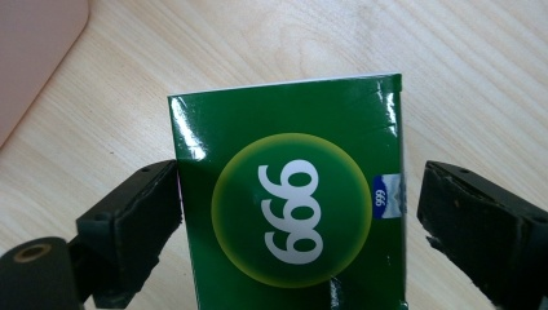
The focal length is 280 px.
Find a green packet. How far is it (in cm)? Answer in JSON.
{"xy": [288, 147], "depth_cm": 9.1}
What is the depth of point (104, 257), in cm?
6.2
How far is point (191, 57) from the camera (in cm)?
16.1
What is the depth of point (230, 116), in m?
0.089
